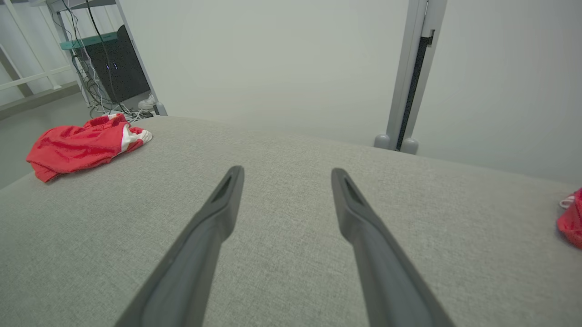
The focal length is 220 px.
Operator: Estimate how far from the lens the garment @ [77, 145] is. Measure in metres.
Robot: About 0.359 metres from the camera.
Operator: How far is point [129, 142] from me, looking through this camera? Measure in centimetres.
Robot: Close to 37.9 centimetres.
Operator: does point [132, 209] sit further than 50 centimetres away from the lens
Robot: No
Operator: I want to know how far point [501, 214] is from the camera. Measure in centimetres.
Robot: Point [501, 214] sits about 22.7 centimetres away.
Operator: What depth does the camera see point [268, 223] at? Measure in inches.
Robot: It's about 9.3 inches away.
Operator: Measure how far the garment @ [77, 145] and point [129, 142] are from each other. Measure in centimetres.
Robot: About 8.2 centimetres, straight-line.
